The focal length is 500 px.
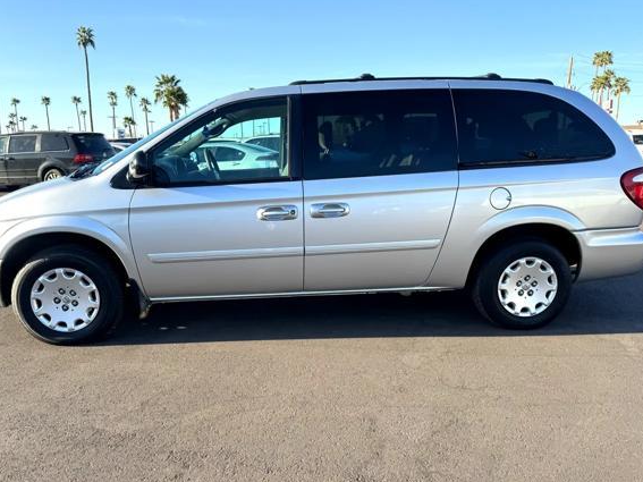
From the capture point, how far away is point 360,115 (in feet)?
12.9

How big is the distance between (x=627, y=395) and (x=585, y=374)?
0.94 feet

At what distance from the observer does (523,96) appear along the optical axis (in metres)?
4.14

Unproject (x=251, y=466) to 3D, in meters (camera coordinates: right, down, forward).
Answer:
(-0.35, 1.12, 2.52)

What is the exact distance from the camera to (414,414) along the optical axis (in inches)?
117

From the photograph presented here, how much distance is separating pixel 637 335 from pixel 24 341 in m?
4.92

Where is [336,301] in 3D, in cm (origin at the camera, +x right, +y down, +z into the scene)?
(14, 58, 493)

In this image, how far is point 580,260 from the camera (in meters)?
4.19

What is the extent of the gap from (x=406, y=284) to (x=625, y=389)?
160 centimetres

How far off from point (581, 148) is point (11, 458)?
14.4 ft

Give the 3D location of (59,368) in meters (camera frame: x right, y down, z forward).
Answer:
(-1.86, 0.90, 3.54)

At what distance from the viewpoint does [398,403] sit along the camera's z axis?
310 cm

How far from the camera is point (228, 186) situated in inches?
147

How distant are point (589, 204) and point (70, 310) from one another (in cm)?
413

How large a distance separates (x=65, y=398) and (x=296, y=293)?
177cm

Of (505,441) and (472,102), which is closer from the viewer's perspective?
(505,441)

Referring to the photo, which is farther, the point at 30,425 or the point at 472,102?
the point at 472,102

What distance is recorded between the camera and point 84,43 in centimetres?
5915

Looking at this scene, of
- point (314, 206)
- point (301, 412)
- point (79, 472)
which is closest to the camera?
point (79, 472)

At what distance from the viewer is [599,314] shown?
4.60 meters

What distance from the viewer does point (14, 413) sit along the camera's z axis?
2983 millimetres

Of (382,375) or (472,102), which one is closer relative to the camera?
(382,375)

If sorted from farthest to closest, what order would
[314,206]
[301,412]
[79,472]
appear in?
[314,206] → [301,412] → [79,472]
